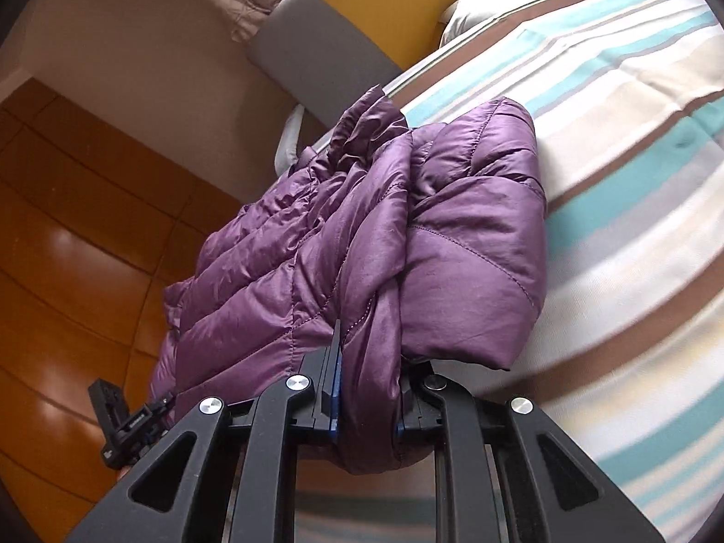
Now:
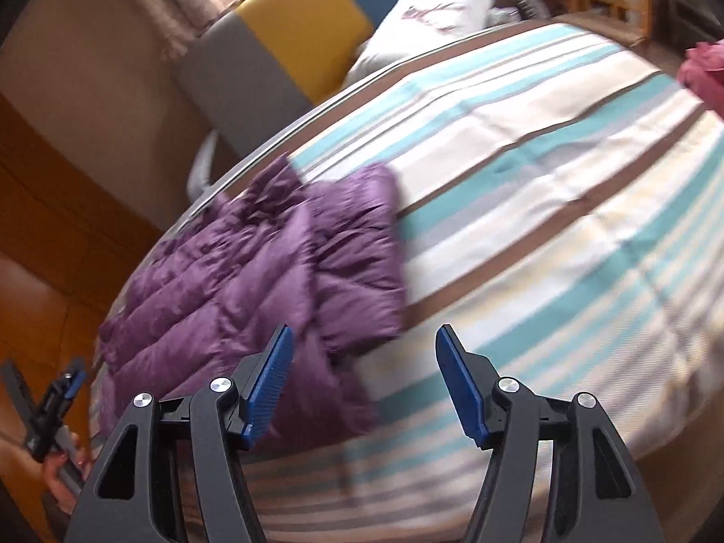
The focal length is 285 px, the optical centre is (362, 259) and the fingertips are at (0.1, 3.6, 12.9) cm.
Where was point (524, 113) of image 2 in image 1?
[679, 73]
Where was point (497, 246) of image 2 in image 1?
[698, 259]
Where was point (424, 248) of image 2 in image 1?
[598, 257]
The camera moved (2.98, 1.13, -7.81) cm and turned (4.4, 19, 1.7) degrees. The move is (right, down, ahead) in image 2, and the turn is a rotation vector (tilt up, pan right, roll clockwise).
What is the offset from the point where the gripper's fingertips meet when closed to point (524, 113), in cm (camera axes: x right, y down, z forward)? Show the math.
Same point in image 1: (679, 73)
Lens distortion: too large to triangulate
Depth ~ 21.3 cm
Right of the camera ~ 15.5 cm
Down from the camera ~ -14.0 cm
From the fingertips = (right, down, depth) - fingertips = (15.5, -14.0, 21.3) - (0.1, 3.6, 12.9) = (15.4, -17.6, 8.4) cm
Would closing now pinch that exact spot? no
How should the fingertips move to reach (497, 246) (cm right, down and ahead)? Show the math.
Same point in image 1: (698, 259)
Lens distortion: too large to triangulate
Depth ~ 17.6 cm
Right of the camera ~ 9.1 cm
Down from the camera ~ -0.9 cm
From the fingertips = (right, down, depth) - fingertips = (9.1, -0.9, 17.6) - (0.1, 3.6, 12.9) = (9.0, -4.5, 4.7) cm
Would closing now pinch that exact spot? no
